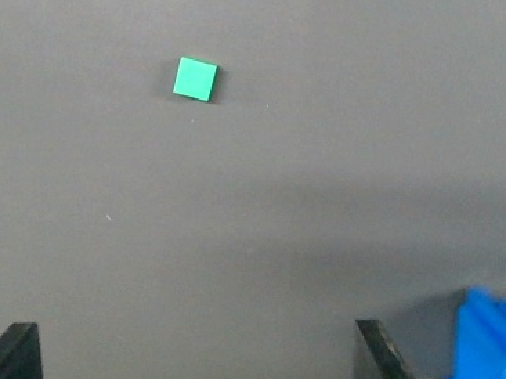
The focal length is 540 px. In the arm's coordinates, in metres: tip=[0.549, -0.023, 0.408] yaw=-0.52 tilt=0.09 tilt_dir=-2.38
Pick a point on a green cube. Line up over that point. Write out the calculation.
Green cube: pixel (195, 78)
Where the gripper would land: (232, 147)
Gap right in the picture ≈ -0.034 m
Gap up in the picture ≈ 0.074 m
Picture right, in the arm's axes = (cos(yaw), sin(yaw)) = (cos(-0.52), sin(-0.52)) = (0.868, -0.497)
Picture up, in the arm's axes = (-sin(yaw), cos(yaw)) = (0.497, 0.868)
Move = gap right × picture right + gap up × picture up = -0.034 × (0.868, -0.497) + 0.074 × (0.497, 0.868) = (0.007, 0.081) m
New position = tip + move = (0.549, -0.023) + (0.007, 0.081) = (0.556, 0.058) m
Length of the move = √(0.007² + 0.081²) = 0.081 m
Lined up already (within 0.02 m)? 0.081 ≥ 0.02, so no
